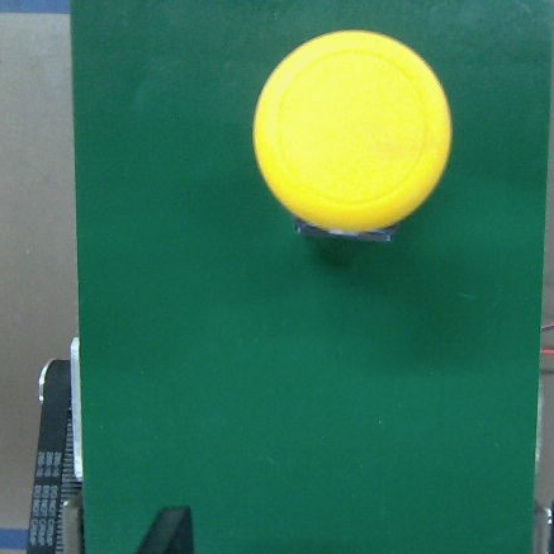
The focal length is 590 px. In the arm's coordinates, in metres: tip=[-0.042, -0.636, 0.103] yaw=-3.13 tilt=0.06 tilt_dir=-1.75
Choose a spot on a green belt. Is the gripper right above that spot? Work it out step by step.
Green belt: pixel (298, 420)
Going straight down, the gripper lands at: (360, 476)
Gap right in the picture ≈ -0.020 m
Gap up in the picture ≈ 0.019 m
Picture right, in the arm's axes = (cos(yaw), sin(yaw)) = (cos(-3.13), sin(-3.13)) = (-1.000, -0.012)
Picture up, in the arm's axes = (-sin(yaw), cos(yaw)) = (0.012, -1.000)
Move = gap right * picture right + gap up * picture up = -0.020 * (-1.000, -0.012) + 0.019 * (0.012, -1.000) = (0.020, -0.019) m
Target = tip + move = (-0.042, -0.636) + (0.020, -0.019) = (-0.022, -0.655) m
Length of the move = sqrt(0.020^2 + (-0.019)^2) = 0.028 m
Lined up (within 0.02 m)? 0.028 >= 0.02, so no
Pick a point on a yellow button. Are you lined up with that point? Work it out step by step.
Yellow button: pixel (353, 129)
Going straight down, the gripper lands at: (360, 476)
Gap right in the picture ≈ -0.004 m
Gap up in the picture ≈ 0.097 m
Picture right, in the arm's axes = (cos(yaw), sin(yaw)) = (cos(-3.13), sin(-3.13)) = (-1.000, -0.012)
Picture up, in the arm's axes = (-sin(yaw), cos(yaw)) = (0.012, -1.000)
Move = gap right * picture right + gap up * picture up = -0.004 * (-1.000, -0.012) + 0.097 * (0.012, -1.000) = (0.005, -0.097) m
Target = tip + move = (-0.042, -0.636) + (0.005, -0.097) = (-0.037, -0.733) m
Length of the move = sqrt(0.005^2 + (-0.097)^2) = 0.097 m
Lined up (within 0.02 m)? 0.097 >= 0.02, so no
